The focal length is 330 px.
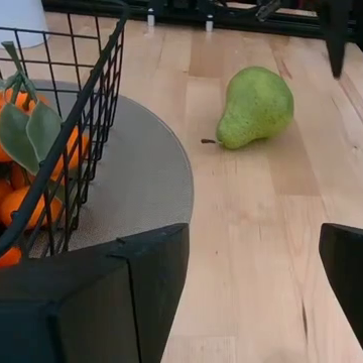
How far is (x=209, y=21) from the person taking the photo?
0.618 meters

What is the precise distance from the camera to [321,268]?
0.248m

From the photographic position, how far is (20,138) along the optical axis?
0.652ft

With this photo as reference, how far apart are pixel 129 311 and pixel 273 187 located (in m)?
0.280

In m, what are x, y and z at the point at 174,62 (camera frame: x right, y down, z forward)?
(-0.010, -0.184, 0.514)

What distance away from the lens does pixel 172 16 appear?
2.035 ft

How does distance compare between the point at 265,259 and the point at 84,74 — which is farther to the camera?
the point at 84,74

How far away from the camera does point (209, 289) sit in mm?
229

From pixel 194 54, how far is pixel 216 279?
0.417 metres

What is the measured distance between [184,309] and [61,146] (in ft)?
0.427

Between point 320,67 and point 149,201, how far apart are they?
405mm

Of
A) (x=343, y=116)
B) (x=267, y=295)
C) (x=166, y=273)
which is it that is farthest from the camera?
(x=343, y=116)

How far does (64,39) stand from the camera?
0.562 metres

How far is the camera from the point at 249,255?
256mm

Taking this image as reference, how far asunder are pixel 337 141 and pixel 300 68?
0.198m

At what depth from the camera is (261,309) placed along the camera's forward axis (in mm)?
218

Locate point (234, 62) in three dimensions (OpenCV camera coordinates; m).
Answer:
(0.087, -0.192, 0.524)

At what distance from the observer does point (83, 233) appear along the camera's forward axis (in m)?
0.270

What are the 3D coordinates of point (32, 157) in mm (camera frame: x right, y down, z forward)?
(-83, -13, 198)

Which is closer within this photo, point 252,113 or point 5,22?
point 252,113

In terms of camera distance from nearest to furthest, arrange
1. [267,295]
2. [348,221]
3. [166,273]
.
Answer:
[166,273] → [267,295] → [348,221]

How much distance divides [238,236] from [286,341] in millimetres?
93

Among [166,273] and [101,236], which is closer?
[166,273]
